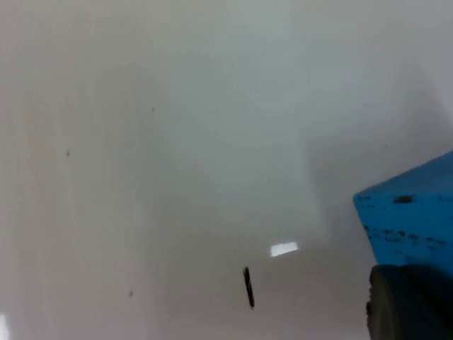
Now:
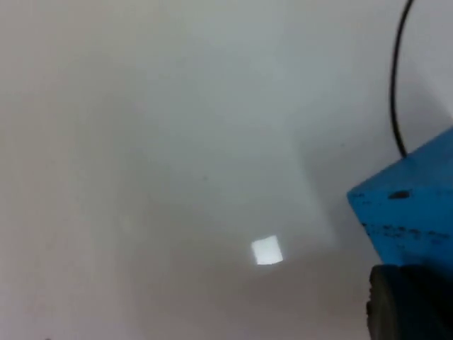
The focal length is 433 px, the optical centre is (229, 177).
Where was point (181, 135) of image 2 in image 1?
[364, 110]
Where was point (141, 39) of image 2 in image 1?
[340, 21]
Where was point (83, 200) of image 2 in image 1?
[279, 155]
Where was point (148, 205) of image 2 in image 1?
[331, 167]
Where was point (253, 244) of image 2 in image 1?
hidden
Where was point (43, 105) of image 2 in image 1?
[255, 68]
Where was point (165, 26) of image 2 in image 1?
[361, 12]
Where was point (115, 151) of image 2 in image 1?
[309, 116]
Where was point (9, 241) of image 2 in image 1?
[217, 180]
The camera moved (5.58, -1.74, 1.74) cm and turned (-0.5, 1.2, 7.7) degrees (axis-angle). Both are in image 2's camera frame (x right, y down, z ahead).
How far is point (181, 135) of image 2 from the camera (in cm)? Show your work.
Match in image 1: (364, 110)
Lens distortion: small
With the camera's turn undone = (364, 110) rotated by (0.5, -1.2, -7.7) degrees = (344, 90)
Disparity in x = 344 − 181 = 163 px
Pixels from centre = 344 − 229 = 115 px
Depth = (focal length × move right − pixels from centre × move ahead) ÷ disparity = (433 × 5.58 − 115 × 1.74) ÷ 163 = (2416.14 − 200.1) ÷ 163 = 2216.04 ÷ 163 = 13.6 cm
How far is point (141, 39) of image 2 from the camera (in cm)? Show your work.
Match in image 1: (340, 21)
Lens distortion: small
With the camera's turn undone = (340, 21) rotated by (0.5, -1.2, -7.7) degrees = (309, 5)
Disparity in x = 309 − 141 = 168 px
Pixels from centre = 309 − 229 = 80 px
Depth = (focal length × move right − pixels from centre × move ahead) ÷ disparity = (433 × 5.58 − 80 × 1.74) ÷ 168 = (2416.14 − 139.2) ÷ 168 = 2276.94 ÷ 168 = 13.6 cm
